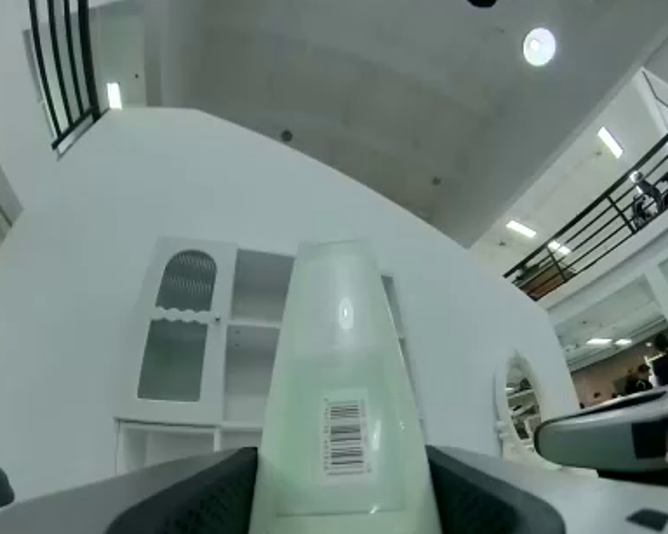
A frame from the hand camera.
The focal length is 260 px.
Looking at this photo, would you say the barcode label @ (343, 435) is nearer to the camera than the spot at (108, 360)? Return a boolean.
true
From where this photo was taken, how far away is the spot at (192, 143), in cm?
180.2
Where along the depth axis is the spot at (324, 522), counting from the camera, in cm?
5.1
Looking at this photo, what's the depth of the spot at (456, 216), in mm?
5897
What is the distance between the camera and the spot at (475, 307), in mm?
1696
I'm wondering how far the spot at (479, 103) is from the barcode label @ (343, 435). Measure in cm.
603.2
